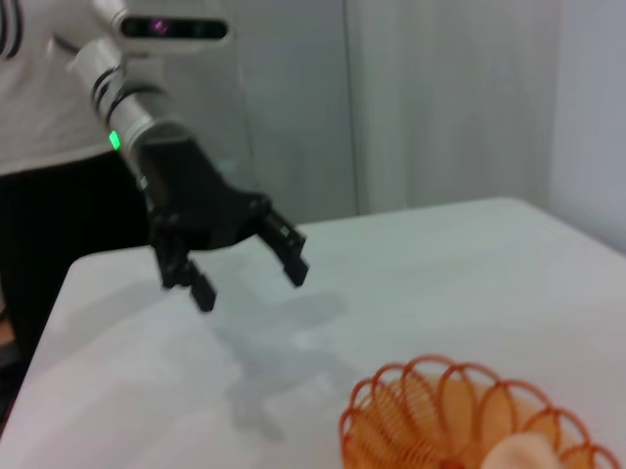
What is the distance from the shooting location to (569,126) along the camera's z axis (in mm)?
807

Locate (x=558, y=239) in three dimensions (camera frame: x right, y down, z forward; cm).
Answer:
(28.2, 0.5, 70.5)

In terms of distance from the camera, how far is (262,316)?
583 mm

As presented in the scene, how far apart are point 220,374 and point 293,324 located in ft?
0.30

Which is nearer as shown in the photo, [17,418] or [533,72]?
[17,418]

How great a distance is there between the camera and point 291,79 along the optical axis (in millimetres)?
1427

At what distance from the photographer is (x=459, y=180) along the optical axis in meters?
1.11

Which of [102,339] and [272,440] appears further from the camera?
[102,339]

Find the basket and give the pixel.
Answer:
[431, 410]

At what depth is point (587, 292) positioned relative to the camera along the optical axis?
1.924ft

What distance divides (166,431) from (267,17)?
1.13 meters

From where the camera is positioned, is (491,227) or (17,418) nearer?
(17,418)

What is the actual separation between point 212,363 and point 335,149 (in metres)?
1.06

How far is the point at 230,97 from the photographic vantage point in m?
1.42

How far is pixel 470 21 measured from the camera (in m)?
0.98

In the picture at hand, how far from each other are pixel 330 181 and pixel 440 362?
108.6 centimetres

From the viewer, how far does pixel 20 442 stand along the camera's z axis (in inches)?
17.29

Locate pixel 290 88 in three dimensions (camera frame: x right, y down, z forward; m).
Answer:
(-0.069, -0.357, 1.435)
